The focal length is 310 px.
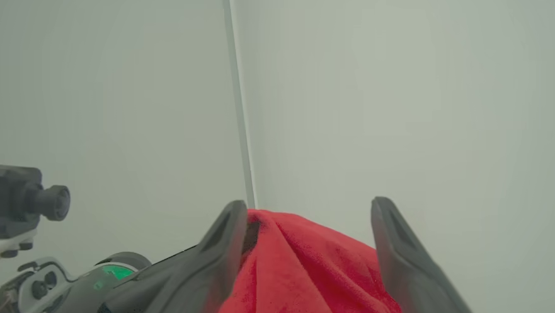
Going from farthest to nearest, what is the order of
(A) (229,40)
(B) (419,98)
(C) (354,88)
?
(A) (229,40) → (C) (354,88) → (B) (419,98)

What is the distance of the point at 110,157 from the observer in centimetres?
67.7

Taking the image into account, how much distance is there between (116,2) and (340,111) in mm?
527

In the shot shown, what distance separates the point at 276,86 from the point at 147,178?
0.38 m

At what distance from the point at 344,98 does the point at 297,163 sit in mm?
207

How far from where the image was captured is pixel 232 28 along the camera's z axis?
893mm

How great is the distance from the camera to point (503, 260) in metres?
0.49

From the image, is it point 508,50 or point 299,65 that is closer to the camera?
point 508,50

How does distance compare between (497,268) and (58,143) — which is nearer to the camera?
(497,268)

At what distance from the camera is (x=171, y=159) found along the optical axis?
768mm

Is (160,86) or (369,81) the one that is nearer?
(369,81)

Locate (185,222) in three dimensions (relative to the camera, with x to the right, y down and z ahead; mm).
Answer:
(-229, 164, 785)

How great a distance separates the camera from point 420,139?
0.57 metres

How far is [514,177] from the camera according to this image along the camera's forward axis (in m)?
0.47

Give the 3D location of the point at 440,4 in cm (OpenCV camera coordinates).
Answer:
(28.1, -26.3, 53.2)

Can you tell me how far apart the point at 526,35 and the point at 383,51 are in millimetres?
236

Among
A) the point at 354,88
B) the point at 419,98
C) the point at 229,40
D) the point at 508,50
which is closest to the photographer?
the point at 508,50

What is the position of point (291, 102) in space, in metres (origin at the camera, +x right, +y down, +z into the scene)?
(0.035, -0.134, 0.786)

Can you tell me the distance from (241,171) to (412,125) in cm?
49.0

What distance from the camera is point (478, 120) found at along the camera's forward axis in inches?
19.84

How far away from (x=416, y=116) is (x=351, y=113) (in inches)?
5.56

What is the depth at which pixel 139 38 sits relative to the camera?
0.73m

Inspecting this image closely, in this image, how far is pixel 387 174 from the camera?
0.63 metres
